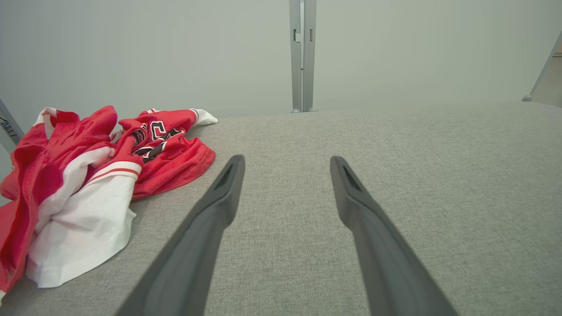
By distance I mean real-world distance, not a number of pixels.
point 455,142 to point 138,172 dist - 431 millimeters
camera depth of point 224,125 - 420 millimeters
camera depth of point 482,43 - 718 millimeters
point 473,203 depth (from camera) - 221 millimeters
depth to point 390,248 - 62 millimeters
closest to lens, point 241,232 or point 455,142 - point 241,232
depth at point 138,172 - 237 millimeters
